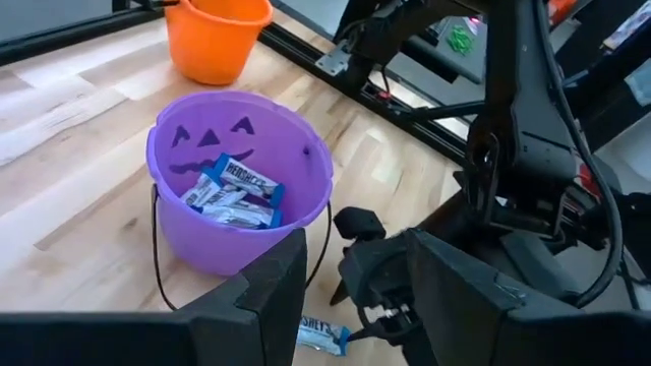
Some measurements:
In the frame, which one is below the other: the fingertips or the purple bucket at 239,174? the fingertips
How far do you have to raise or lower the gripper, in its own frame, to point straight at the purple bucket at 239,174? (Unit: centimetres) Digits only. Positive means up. -7.2
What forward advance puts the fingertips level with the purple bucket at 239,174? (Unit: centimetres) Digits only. 29.8
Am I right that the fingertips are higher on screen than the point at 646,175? no
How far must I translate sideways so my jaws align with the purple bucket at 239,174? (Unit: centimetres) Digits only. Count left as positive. +12.3
